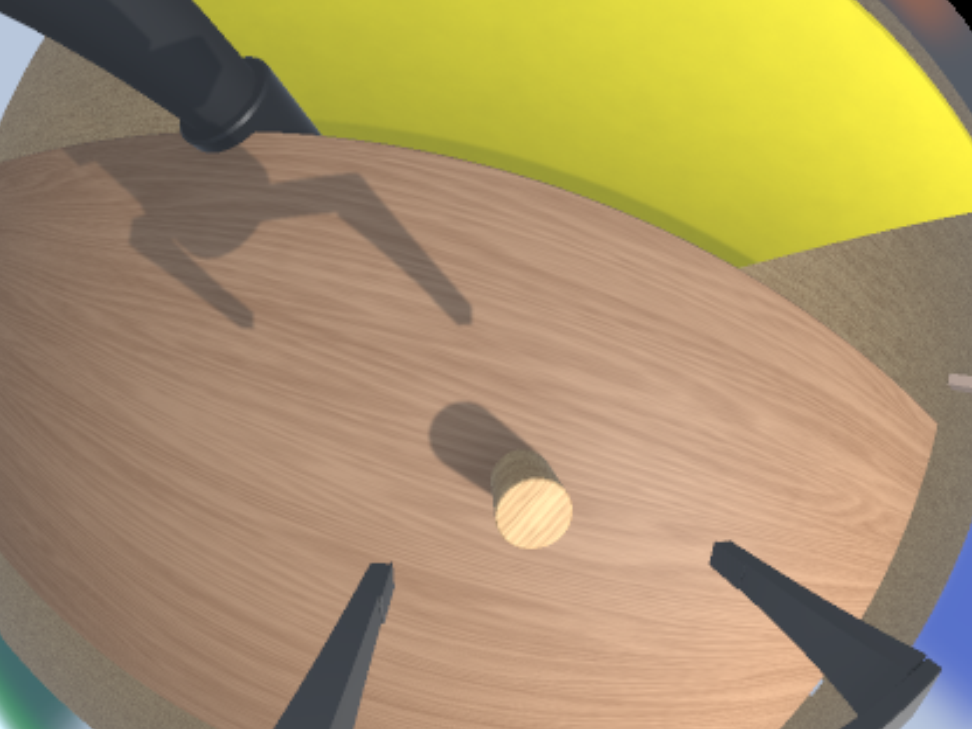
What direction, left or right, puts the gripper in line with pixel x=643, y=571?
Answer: Right.
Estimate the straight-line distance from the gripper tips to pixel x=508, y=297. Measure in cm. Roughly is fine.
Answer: 18 cm.
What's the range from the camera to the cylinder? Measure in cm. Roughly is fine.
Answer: 20 cm.
